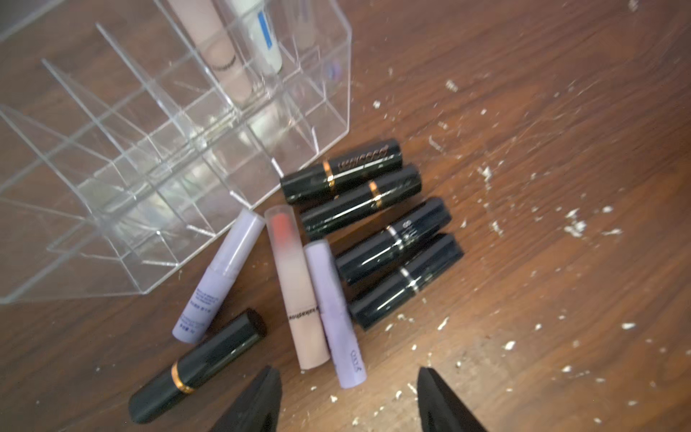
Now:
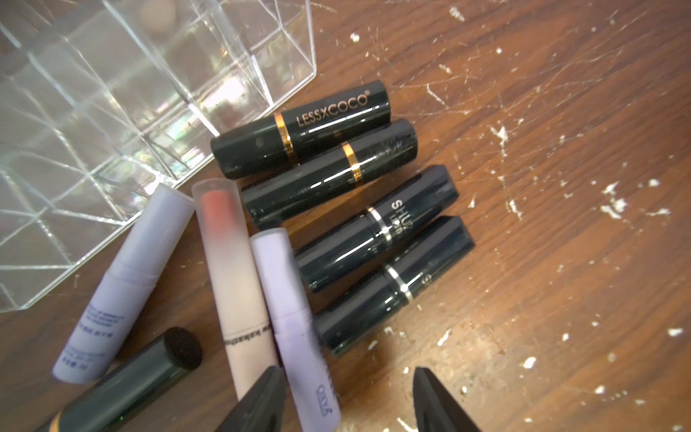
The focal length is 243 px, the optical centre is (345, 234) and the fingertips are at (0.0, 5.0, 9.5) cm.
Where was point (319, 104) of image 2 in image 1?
[353, 154]
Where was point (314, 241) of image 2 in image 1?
[348, 249]
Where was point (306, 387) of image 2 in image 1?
[342, 350]
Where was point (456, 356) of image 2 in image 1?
[453, 338]
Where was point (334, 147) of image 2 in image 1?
[363, 184]
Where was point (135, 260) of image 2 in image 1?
[227, 260]
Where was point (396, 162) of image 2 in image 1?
[406, 194]
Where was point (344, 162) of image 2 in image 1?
[370, 194]
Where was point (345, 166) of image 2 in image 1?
[370, 197]
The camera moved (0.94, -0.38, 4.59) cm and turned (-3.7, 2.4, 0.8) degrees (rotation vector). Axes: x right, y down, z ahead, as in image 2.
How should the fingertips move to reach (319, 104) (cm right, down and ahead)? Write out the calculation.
Same point in image 1: (353, 154)
Lens distortion: small
With the camera's turn undone = (353, 154) rotated by (3.7, -2.4, -0.8) degrees = (342, 136)
Parallax in y = 136 - 104 = 32 px
Pixels from centre = 136 - 234 = -98 px
Depth = (focal length × move down - pixels from centre × move ahead) / parallax = (243 × (-0.38) - (-98) × 4.59) / 32 = (-92.34 - (-449.82)) / 32 = 357.48 / 32 = 11.2 cm
Right of the camera ≈ -1.2 cm
Down from the camera ≈ -5.6 cm
Offset = (right, down, depth) - fingertips = (-1.2, -5.6, 11.2) - (0.0, 5.0, 9.5) = (-1.2, -10.6, 1.7) cm
Is that point where the fingertips would close? no
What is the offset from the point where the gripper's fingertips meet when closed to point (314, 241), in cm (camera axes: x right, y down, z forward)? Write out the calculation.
Same point in image 1: (348, 249)
Lens distortion: small
With the camera's turn undone = (348, 249) rotated by (3.7, -2.4, -0.8) degrees = (338, 233)
Parallax in x = 338 - 314 = 24 px
Pixels from centre = 338 - 345 = -7 px
Depth = (focal length × move right - pixels from centre × move ahead) / parallax = (243 × 0.94 - (-7) × 4.59) / 24 = (228.42 - (-32.13)) / 24 = 260.55 / 24 = 10.9 cm
Right of the camera = (x - centre x) × depth / focal length = (314 - 345) × 10.9 / 243 = -1.4 cm
Down from the camera = (y - centre y) × depth / focal length = (241 - 234) × 10.9 / 243 = 0.3 cm
Offset = (right, down, depth) - fingertips = (-1.4, 0.3, 10.9) - (0.0, 5.0, 9.5) = (-1.4, -4.7, 1.4) cm
Is that point where the fingertips would close? no
